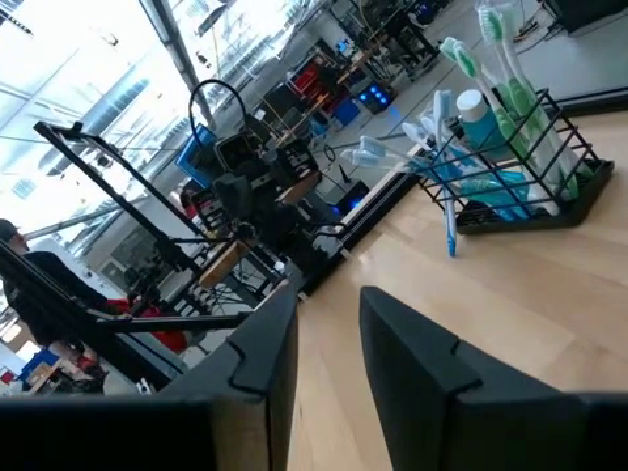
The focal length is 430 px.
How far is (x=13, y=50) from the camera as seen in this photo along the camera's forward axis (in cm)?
346.1

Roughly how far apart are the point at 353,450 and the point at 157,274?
212.7 cm

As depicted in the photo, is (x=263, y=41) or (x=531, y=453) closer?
(x=531, y=453)

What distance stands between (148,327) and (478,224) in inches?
22.27

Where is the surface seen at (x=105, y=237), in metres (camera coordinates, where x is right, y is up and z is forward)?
(-2.584, -0.024, 5.113)

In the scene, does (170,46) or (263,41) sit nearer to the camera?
(170,46)

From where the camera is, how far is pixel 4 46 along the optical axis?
11.010 ft

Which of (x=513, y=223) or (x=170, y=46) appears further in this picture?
(x=170, y=46)

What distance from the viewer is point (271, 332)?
0.250 feet

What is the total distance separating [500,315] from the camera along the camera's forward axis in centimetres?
36.6

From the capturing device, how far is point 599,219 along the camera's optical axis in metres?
0.364

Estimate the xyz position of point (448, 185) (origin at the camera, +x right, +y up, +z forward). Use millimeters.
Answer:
(147, 56, 472)

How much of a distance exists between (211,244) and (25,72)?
9.980ft

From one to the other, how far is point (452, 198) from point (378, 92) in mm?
5623

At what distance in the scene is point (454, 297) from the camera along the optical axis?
1.426ft

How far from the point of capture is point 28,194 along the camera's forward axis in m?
4.743

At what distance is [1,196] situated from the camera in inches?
182.13

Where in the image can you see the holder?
[508, 156]
